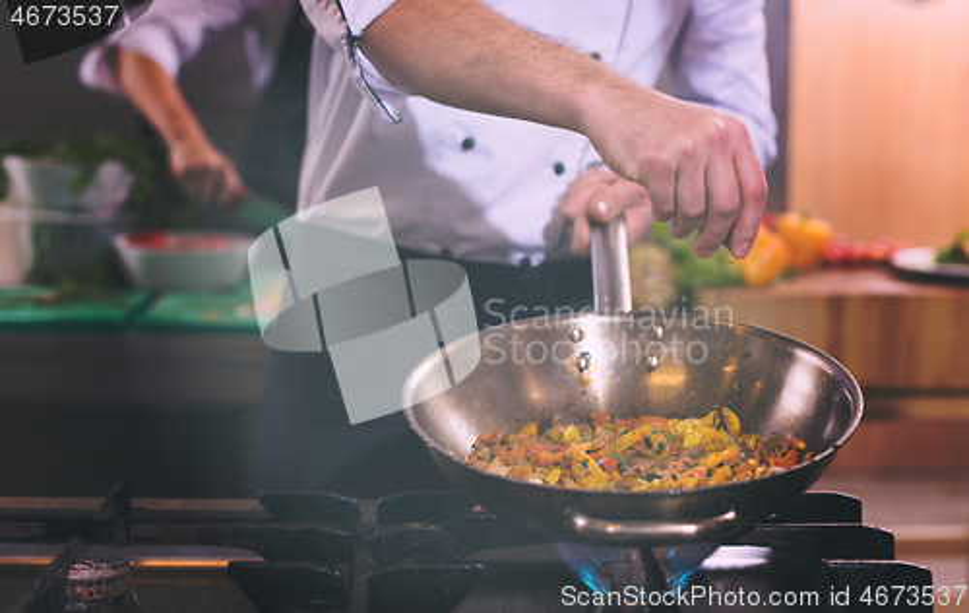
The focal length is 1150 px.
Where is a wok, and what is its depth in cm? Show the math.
Pixel: (632, 390)
Opposite edges: (404, 406), (861, 410)
Apparent size = √((861 − 404)² + (410 − 406)²) = 457 px
Physical size ≈ 30.4 cm
Depth = focal length × physical size ÷ apparent size = 1150 × 30.4 ÷ 457 = 76.5 cm
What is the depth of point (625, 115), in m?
0.65
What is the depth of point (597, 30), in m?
0.90
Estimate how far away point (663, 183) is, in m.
0.65
